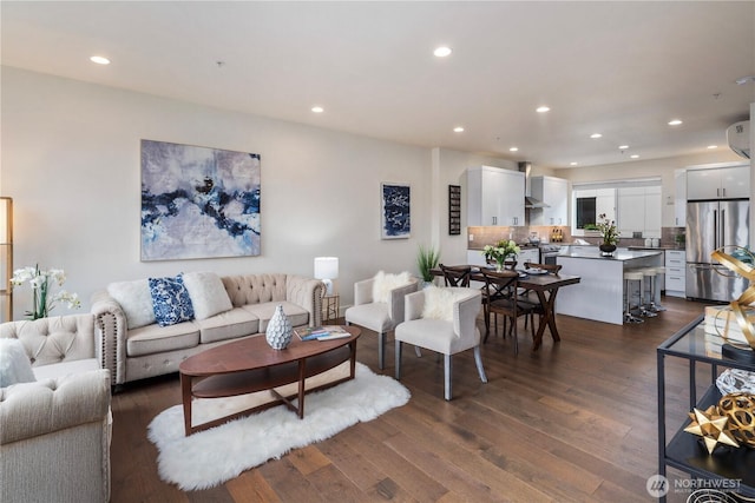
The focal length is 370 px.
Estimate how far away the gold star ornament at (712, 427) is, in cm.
136.2
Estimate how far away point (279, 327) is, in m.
2.789
